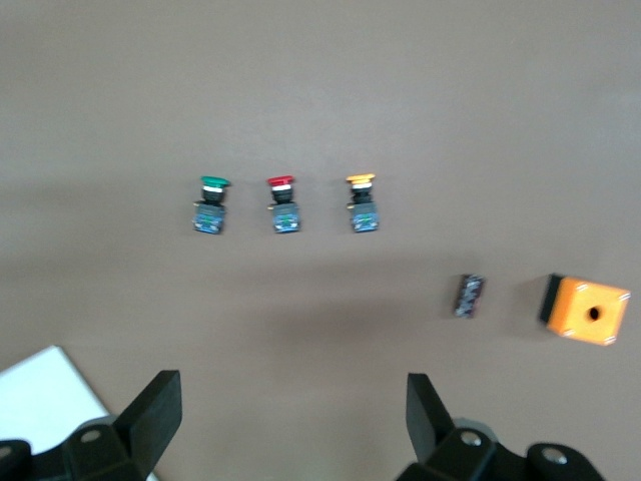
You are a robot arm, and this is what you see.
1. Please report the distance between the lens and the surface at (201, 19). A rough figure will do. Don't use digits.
Fifty-four centimetres.
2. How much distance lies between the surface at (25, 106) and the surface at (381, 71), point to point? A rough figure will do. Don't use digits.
Fifty-one centimetres.
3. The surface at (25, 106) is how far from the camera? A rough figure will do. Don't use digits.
Fifty-six centimetres.
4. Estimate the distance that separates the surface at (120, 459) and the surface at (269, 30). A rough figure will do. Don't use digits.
Fifty-six centimetres.
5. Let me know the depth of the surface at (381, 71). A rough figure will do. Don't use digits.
Fifty-five centimetres.
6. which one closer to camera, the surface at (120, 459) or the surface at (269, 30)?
The surface at (120, 459).
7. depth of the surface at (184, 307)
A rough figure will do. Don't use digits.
Sixty centimetres.
